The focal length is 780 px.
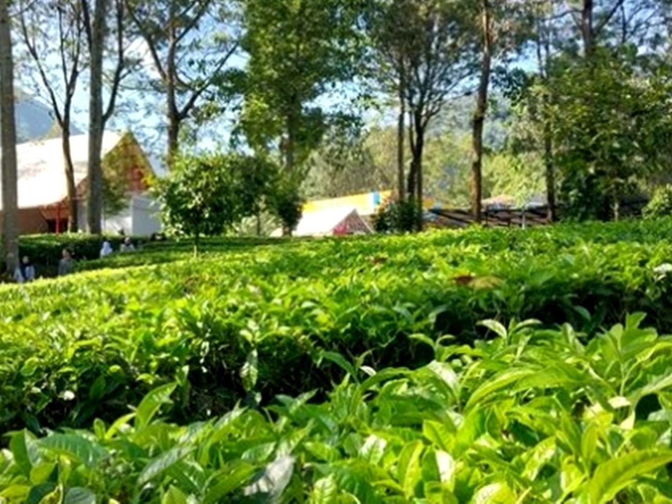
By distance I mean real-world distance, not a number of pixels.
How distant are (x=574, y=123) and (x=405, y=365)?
15.0 m

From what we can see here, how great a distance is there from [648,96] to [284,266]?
13659 mm

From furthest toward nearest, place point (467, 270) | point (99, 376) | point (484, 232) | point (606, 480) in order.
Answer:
1. point (484, 232)
2. point (467, 270)
3. point (99, 376)
4. point (606, 480)

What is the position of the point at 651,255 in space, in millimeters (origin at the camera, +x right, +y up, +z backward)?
(1452, -14, -3539)

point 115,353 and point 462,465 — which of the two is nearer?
point 462,465

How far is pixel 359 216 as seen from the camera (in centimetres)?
3786

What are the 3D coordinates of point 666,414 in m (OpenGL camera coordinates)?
(0.47, -0.23, -1.09)

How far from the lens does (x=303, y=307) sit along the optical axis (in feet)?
8.84

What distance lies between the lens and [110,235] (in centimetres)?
2526

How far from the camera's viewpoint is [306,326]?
254 centimetres

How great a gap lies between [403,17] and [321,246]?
68.4ft

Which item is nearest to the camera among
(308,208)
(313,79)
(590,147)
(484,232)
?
(484,232)

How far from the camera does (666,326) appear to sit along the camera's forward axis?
10.9ft

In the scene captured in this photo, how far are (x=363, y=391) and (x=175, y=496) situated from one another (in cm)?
64

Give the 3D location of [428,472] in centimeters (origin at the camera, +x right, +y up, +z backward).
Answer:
(12, -29, -103)

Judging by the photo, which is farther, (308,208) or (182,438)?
(308,208)

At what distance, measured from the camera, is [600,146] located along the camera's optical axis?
14980 mm

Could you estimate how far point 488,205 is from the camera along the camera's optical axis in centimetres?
3838

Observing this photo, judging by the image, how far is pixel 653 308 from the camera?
10.9ft

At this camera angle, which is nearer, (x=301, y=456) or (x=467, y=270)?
(x=301, y=456)

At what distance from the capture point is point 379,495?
3.30 ft

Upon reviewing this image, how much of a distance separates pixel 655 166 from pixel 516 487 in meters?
16.3

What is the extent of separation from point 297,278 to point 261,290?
0.58 metres
